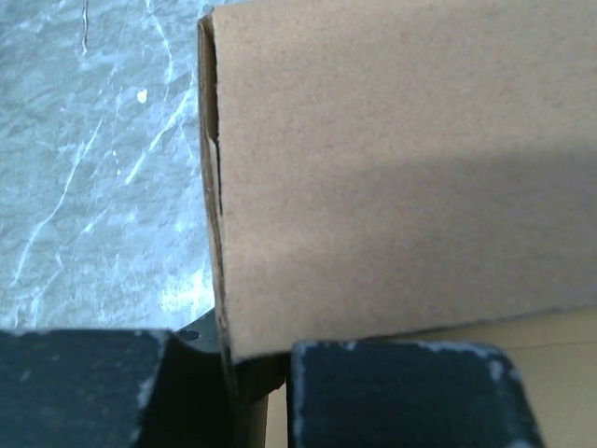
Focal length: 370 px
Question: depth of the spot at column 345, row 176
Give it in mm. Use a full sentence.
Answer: The estimated depth of the spot at column 345, row 176 from the camera is 70 mm.

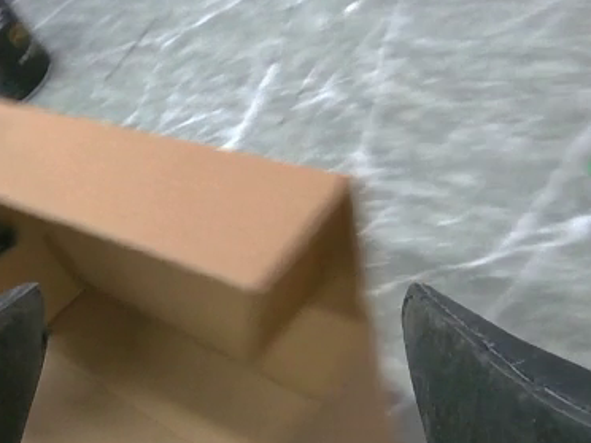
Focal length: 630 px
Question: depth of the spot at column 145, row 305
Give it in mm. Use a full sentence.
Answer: The estimated depth of the spot at column 145, row 305 from the camera is 410 mm.

